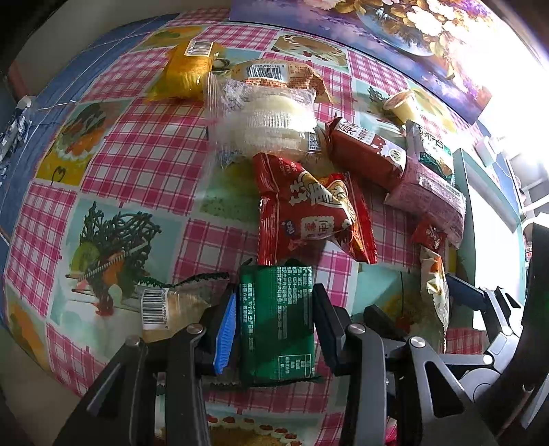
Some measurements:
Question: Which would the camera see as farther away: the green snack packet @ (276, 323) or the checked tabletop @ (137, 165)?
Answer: The checked tabletop.

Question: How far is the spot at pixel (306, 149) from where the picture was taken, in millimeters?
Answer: Approximately 135 mm.

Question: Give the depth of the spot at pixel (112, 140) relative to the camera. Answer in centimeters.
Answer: Approximately 14.2 cm.

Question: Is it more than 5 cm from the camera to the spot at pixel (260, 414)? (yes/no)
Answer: Yes.

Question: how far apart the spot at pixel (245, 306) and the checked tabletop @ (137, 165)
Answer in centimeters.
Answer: Approximately 14.1 cm.

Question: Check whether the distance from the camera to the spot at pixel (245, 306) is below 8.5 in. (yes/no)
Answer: Yes.

